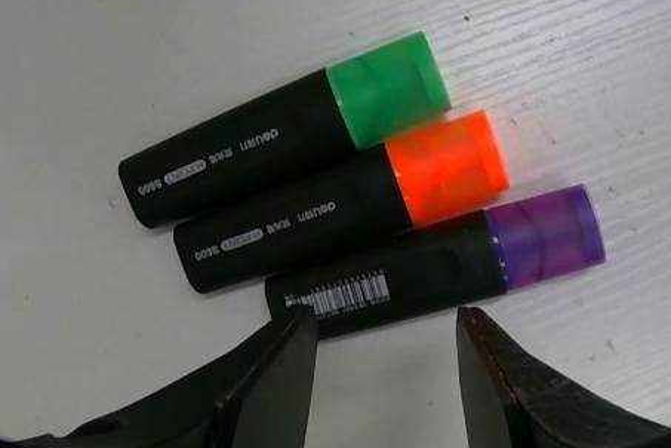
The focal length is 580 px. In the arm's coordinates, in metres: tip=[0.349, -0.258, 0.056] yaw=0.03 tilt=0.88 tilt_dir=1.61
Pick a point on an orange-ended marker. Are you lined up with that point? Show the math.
Orange-ended marker: pixel (336, 205)
Spot straight below the gripper: (390, 307)
Offset right in the picture ~ -0.016 m
Offset up in the picture ~ 0.031 m
Picture right, in the arm's axes = (cos(yaw), sin(yaw)) = (cos(0.03), sin(0.03)) = (1.000, 0.030)
Picture up, in the arm's axes = (-sin(yaw), cos(yaw)) = (-0.030, 1.000)
Move = offset right * picture right + offset up * picture up = -0.016 * (1.000, 0.030) + 0.031 * (-0.030, 1.000) = (-0.017, 0.031) m
New position = tip + move = (0.349, -0.258) + (-0.017, 0.031) = (0.332, -0.227) m
Distance to move = sqrt((-0.017)**2 + 0.031**2) = 0.035 m
Lined up (within 0.02 m)? 0.035 >= 0.02, so no
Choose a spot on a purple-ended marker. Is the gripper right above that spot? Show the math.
Purple-ended marker: pixel (433, 264)
Spot straight below the gripper: (390, 307)
Offset right in the picture ~ 0.012 m
Offset up in the picture ~ 0.013 m
Picture right, in the arm's axes = (cos(yaw), sin(yaw)) = (cos(0.03), sin(0.03)) = (1.000, 0.030)
Picture up, in the arm's axes = (-sin(yaw), cos(yaw)) = (-0.030, 1.000)
Move = offset right * picture right + offset up * picture up = 0.012 * (1.000, 0.030) + 0.013 * (-0.030, 1.000) = (0.012, 0.013) m
New position = tip + move = (0.349, -0.258) + (0.012, 0.013) = (0.361, -0.245) m
Distance to move = sqrt(0.012**2 + 0.013**2) = 0.018 m
Lined up (within 0.02 m)? 0.018 < 0.02, so yes
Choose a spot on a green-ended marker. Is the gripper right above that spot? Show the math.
Green-ended marker: pixel (285, 147)
Spot straight below the gripper: (390, 307)
Offset right in the picture ~ -0.032 m
Offset up in the picture ~ 0.049 m
Picture right, in the arm's axes = (cos(yaw), sin(yaw)) = (cos(0.03), sin(0.03)) = (1.000, 0.030)
Picture up, in the arm's axes = (-sin(yaw), cos(yaw)) = (-0.030, 1.000)
Move = offset right * picture right + offset up * picture up = -0.032 * (1.000, 0.030) + 0.049 * (-0.030, 1.000) = (-0.033, 0.048) m
New position = tip + move = (0.349, -0.258) + (-0.033, 0.048) = (0.316, -0.210) m
Distance to move = sqrt((-0.033)**2 + 0.048**2) = 0.058 m
Lined up (within 0.02 m)? 0.058 >= 0.02, so no
